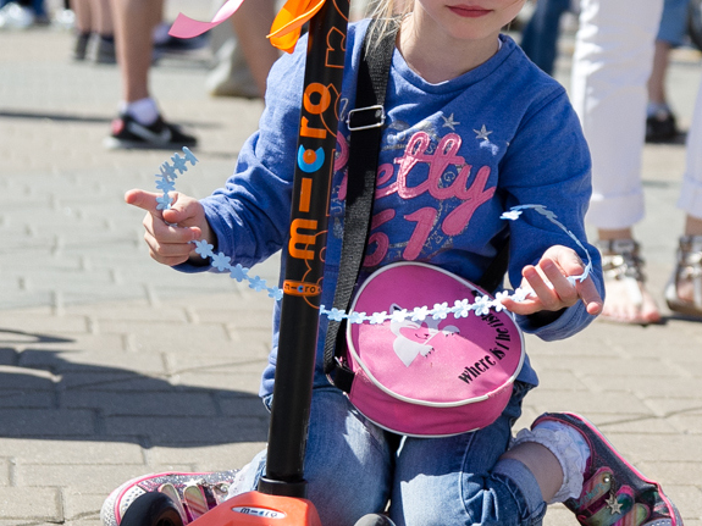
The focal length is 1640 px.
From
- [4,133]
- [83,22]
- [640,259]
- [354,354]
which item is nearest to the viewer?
[354,354]

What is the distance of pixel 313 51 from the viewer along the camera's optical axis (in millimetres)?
1988

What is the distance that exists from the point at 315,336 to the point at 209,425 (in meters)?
1.08

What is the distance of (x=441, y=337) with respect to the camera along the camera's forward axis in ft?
7.55

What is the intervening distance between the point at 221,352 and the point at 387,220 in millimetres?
1326

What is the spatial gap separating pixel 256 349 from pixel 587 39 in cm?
114

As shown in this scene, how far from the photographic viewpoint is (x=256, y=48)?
6.14m

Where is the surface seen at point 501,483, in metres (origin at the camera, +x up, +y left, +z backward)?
(-0.31, -0.21, -2.30)

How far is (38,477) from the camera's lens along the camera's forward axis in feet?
9.05

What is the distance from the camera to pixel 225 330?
3859mm

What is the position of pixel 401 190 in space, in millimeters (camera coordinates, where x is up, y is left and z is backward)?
(104, -72, -2373)

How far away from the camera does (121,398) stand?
3229 mm

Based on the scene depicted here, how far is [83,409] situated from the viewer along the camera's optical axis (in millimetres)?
3139

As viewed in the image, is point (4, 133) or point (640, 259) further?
point (4, 133)

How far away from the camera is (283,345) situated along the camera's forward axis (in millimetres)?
2022

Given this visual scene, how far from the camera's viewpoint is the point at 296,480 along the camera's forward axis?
2109mm

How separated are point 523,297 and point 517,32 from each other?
1175cm

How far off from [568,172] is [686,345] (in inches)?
60.3

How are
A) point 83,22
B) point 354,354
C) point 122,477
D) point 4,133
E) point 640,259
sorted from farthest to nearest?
point 83,22
point 4,133
point 640,259
point 122,477
point 354,354

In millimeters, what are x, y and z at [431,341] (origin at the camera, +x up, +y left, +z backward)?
(-109, -113, -2297)

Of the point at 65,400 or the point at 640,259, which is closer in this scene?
the point at 65,400

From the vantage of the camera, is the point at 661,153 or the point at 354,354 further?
the point at 661,153

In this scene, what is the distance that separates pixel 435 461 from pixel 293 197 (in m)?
0.51
